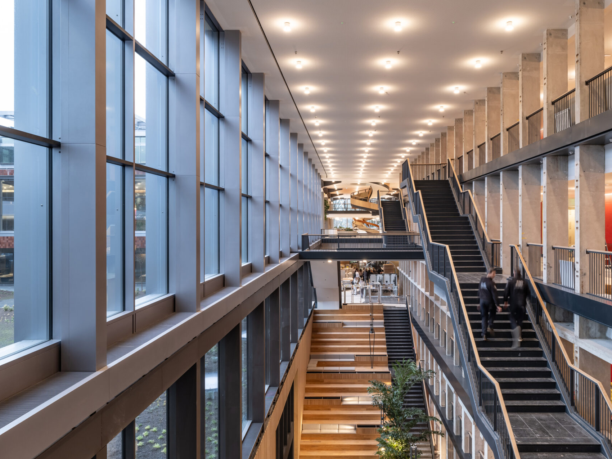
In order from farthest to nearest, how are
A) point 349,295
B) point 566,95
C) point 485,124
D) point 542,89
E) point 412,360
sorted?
point 349,295
point 412,360
point 485,124
point 542,89
point 566,95

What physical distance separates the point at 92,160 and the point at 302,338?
21.4 metres

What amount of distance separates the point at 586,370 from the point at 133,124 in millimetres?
11889

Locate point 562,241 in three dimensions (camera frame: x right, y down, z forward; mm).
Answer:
(7432, 343, 14224)

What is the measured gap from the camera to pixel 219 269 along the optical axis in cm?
1165

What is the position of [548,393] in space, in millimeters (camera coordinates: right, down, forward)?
(5595, 3787, 11408)

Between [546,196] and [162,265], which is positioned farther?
[546,196]

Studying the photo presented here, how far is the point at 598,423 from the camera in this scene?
32.8 feet

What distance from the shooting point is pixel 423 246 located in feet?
64.4

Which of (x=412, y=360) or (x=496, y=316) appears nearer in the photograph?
(x=496, y=316)

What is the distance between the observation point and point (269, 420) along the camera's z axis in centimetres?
1482

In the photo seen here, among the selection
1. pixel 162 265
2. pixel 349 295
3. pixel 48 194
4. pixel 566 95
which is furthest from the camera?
pixel 349 295

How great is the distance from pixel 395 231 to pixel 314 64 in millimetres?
13995

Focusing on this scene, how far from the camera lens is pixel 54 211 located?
17.0 ft

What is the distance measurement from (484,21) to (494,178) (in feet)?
26.7

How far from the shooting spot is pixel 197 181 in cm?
845

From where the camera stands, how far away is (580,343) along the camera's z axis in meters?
12.2

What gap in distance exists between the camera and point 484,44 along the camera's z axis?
15.3m

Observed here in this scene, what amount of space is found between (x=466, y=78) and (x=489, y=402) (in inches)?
502

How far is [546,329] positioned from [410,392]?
15.0m

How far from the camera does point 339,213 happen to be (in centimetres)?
6678

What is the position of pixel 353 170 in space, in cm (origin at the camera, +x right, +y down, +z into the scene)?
(473, -579, 4981)

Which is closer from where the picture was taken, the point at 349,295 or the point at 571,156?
the point at 571,156
